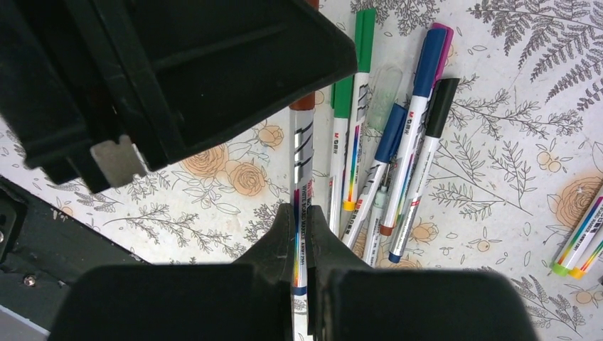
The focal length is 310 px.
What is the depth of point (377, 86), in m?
0.216
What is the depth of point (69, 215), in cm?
26.7
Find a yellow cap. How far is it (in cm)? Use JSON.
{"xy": [348, 205], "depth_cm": 22.9}
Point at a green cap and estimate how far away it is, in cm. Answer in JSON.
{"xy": [365, 15], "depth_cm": 19.9}
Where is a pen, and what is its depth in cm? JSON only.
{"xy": [446, 85], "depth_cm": 20.3}
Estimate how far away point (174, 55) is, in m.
0.077
